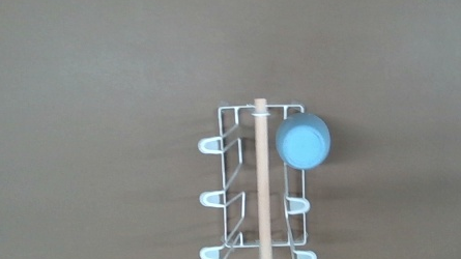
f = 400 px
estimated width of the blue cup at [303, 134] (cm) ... 6.7
